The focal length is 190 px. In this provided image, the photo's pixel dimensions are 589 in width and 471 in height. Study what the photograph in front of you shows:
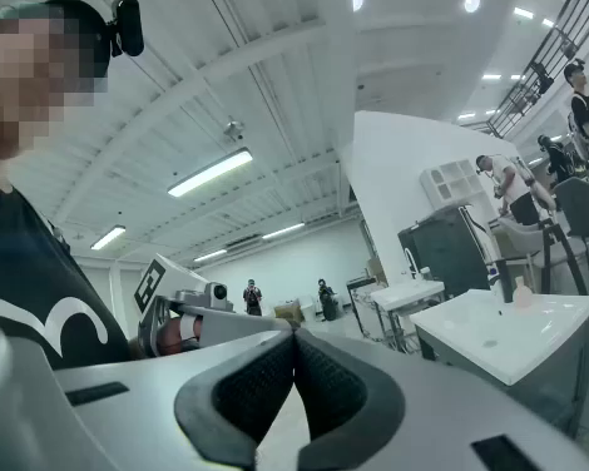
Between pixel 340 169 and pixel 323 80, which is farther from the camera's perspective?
pixel 340 169

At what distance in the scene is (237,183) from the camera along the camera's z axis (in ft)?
9.612

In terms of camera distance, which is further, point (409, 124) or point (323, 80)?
point (409, 124)

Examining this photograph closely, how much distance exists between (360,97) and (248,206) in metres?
4.862

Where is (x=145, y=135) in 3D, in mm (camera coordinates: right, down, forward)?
(-1505, -1011, 1492)

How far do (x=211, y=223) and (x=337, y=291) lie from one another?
360.7cm

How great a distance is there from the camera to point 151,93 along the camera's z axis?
44.58 inches

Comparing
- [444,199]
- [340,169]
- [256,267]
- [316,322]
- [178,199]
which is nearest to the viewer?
[444,199]

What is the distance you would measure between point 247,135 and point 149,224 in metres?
2.706

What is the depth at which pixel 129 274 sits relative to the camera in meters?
4.048

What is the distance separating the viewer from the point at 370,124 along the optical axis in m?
3.187

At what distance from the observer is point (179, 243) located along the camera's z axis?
431.5 cm

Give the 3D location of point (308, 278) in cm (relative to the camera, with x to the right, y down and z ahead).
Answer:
(39.4, 118.4, 507.0)

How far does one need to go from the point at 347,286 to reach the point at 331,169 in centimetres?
208.6

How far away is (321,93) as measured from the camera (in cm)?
170.0

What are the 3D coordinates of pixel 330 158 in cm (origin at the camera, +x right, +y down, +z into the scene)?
(55.1, -119.2, 276.9)

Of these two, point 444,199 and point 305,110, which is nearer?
point 305,110

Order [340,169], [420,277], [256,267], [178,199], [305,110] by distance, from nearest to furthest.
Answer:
[420,277]
[305,110]
[178,199]
[340,169]
[256,267]

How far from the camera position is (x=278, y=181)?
9.521 ft

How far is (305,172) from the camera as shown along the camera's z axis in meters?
2.851

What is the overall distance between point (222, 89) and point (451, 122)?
7560 millimetres

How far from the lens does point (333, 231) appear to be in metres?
5.200

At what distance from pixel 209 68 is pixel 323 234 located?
4.579 meters
